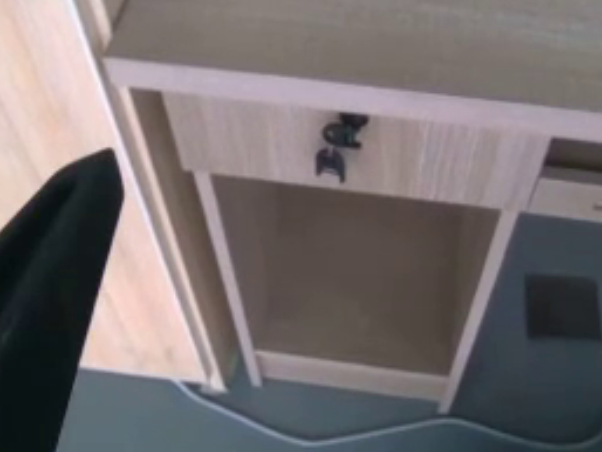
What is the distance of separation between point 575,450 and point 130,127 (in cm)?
79.6

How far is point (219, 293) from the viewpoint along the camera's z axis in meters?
0.927

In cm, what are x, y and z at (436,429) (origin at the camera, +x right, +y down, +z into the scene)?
(19.2, 29.0, 110.5)

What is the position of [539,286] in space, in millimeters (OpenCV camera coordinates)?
(374, 97, 1212)

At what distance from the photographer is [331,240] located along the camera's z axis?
1.122 metres

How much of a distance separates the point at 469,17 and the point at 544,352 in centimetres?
74.3

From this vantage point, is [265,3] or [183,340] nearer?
[265,3]

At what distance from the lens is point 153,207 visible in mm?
710

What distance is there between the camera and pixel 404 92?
50.9 centimetres

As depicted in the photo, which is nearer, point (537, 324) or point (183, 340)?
point (183, 340)

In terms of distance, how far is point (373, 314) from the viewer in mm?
1059

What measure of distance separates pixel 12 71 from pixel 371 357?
618mm

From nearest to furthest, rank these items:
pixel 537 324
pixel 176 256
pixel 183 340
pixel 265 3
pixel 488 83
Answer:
pixel 488 83, pixel 265 3, pixel 176 256, pixel 183 340, pixel 537 324

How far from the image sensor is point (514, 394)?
1125mm

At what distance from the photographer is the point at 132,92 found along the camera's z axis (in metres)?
0.575

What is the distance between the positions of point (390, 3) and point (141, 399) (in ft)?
2.559

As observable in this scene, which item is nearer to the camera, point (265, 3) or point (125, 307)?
point (265, 3)

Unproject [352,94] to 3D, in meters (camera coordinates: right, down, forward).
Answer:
(0.034, -0.087, 0.517)

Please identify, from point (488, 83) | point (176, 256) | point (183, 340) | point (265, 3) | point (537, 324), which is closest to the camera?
point (488, 83)

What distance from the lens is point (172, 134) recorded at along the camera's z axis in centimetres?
66.5

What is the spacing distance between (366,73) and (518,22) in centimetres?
12.2

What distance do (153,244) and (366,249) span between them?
0.429m

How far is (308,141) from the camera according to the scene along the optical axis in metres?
0.584
